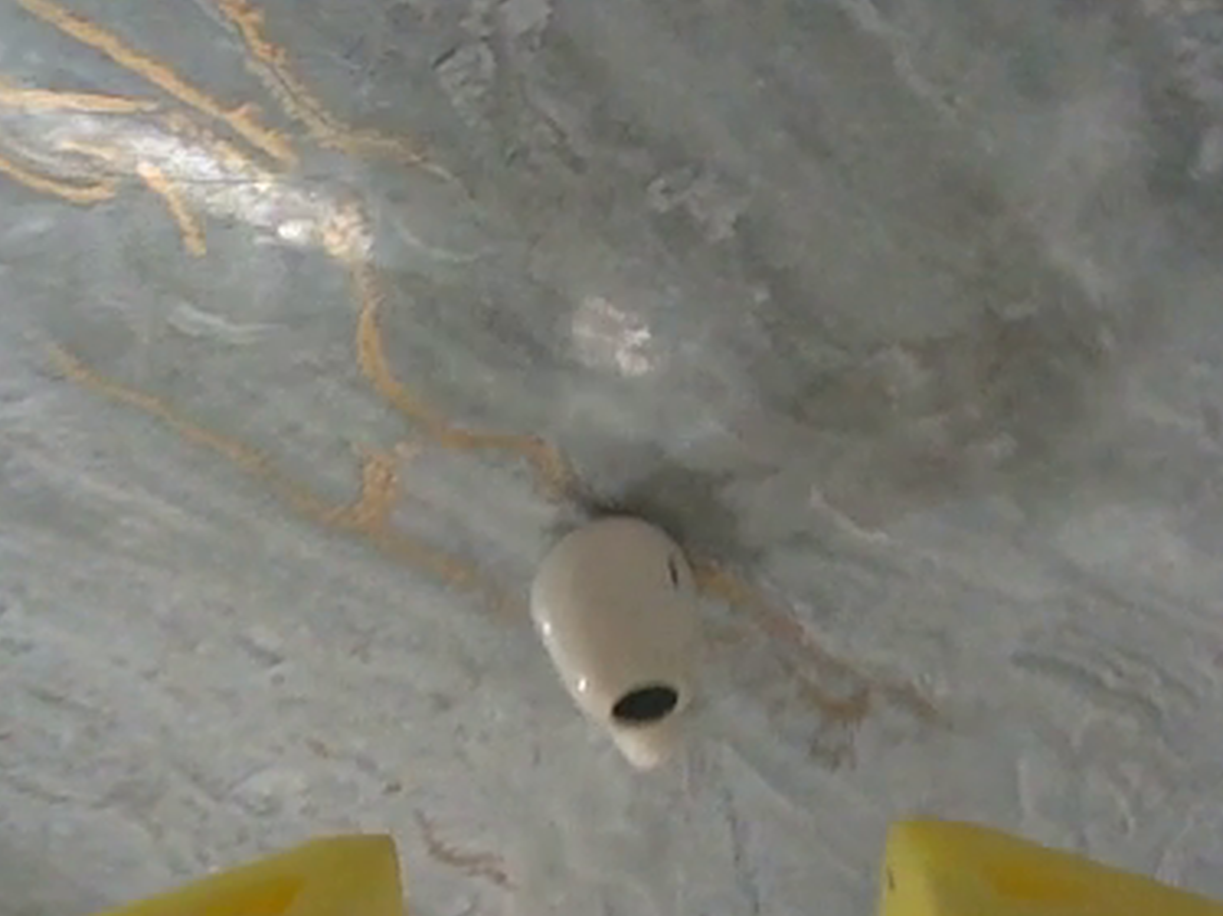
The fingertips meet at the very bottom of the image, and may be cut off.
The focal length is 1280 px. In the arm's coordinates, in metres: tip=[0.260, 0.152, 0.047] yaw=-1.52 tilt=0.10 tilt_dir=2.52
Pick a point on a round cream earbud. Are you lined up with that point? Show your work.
Round cream earbud: at (613, 597)
Where the gripper would land: (657, 701)
Error right in the image ~ -0.004 m
Error up in the image ~ 0.007 m
Image right, in the arm's axes = (cos(yaw), sin(yaw)) = (cos(-1.52), sin(-1.52)) = (0.051, -0.999)
Image up, in the arm's axes = (-sin(yaw), cos(yaw)) = (0.999, 0.051)
Move = error right * image right + error up * image up = -0.004 * (0.051, -0.999) + 0.007 * (0.999, 0.051) = (0.007, 0.004) m
New position = tip + move = (0.260, 0.152) + (0.007, 0.004) = (0.267, 0.156) m
Distance to move = sqrt(0.007**2 + 0.004**2) = 0.008 m
Lined up (within 0.02 m)? 0.008 < 0.02, so yes
